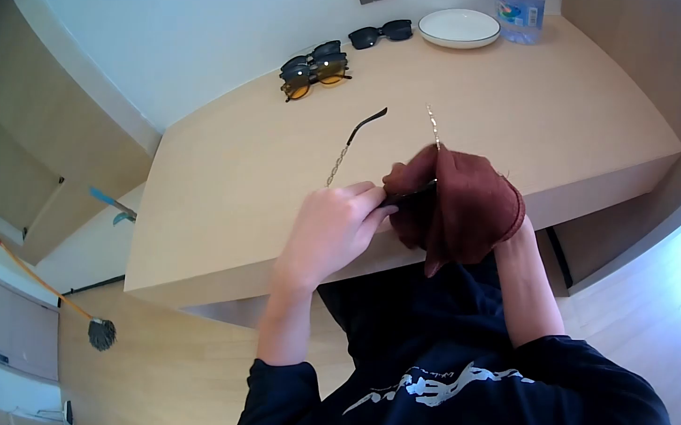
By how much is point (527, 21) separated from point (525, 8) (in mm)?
29

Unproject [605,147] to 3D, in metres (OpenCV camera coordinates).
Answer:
(0.402, -0.106, 0.293)

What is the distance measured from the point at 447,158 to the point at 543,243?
1020 mm

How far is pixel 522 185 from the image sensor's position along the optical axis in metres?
0.328

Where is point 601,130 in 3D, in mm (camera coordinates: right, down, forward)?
(407, -137, 303)

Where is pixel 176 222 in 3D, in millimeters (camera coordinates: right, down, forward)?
(-311, 16, 482)

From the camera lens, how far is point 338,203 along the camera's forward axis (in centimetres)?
26.7

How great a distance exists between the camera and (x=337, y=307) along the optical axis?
0.603 metres

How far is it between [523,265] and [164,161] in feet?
2.442

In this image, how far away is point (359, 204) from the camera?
26.9 centimetres

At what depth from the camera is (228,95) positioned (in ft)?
2.070

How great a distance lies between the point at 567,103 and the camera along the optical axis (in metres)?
0.337

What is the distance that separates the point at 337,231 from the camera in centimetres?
26.5

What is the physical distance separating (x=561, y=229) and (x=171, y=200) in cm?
116.6

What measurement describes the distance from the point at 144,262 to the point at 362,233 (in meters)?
0.454

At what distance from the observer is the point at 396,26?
529 millimetres

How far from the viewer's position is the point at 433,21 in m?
0.486
